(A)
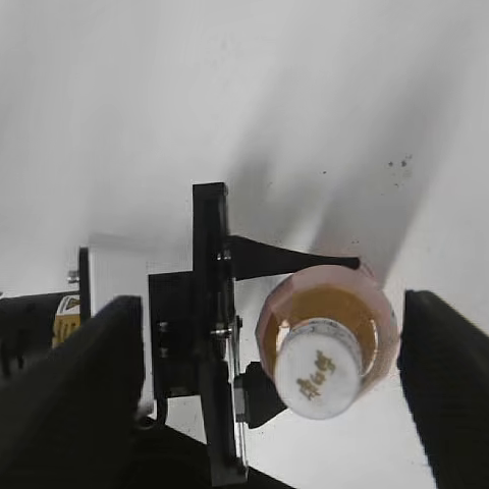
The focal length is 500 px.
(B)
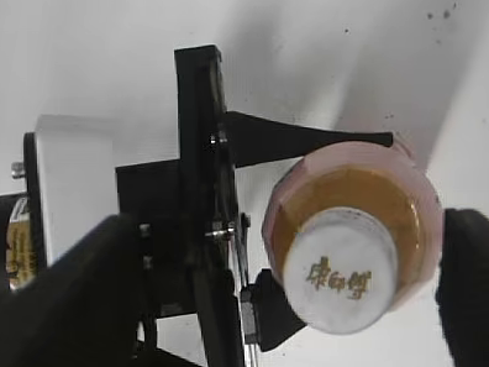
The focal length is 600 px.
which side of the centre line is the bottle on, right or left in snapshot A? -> right
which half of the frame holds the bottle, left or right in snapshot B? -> right
